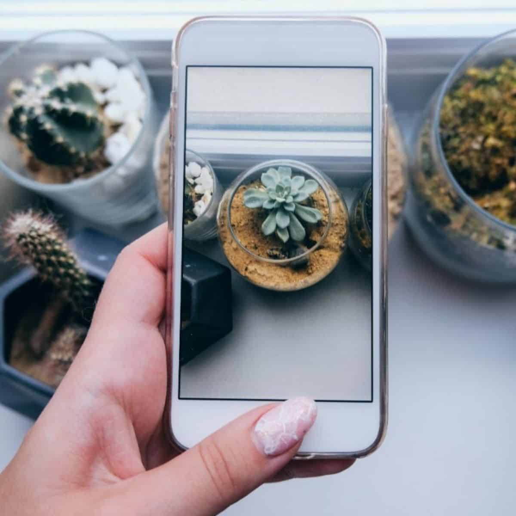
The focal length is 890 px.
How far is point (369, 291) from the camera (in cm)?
28.1
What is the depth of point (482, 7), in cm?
30.9
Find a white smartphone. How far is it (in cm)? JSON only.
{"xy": [278, 227], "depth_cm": 27.5}
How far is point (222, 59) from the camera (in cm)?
28.5
